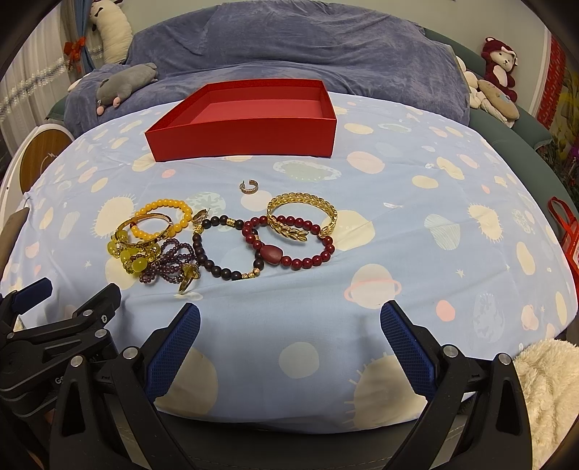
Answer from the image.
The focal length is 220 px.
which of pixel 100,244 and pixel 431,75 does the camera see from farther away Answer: pixel 431,75
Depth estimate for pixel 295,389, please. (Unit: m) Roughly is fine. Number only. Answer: 0.11
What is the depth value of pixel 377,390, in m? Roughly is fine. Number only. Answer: 0.11
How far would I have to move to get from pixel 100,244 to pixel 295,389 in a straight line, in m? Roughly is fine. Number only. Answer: 0.23
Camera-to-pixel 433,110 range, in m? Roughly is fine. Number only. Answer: 0.76
